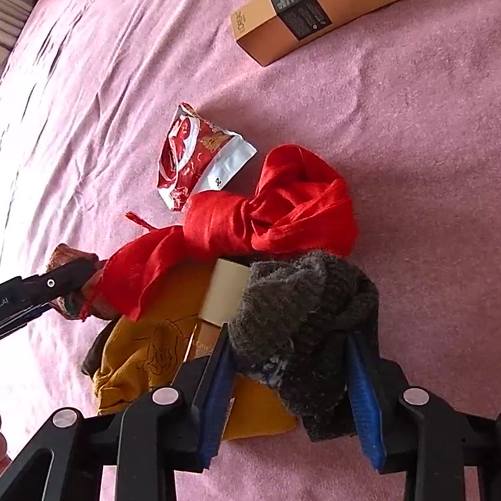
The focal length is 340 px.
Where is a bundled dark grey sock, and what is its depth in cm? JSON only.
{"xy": [297, 313], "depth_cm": 10.6}
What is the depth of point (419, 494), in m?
0.05
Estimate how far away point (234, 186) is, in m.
0.22
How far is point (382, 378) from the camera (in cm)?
8.5
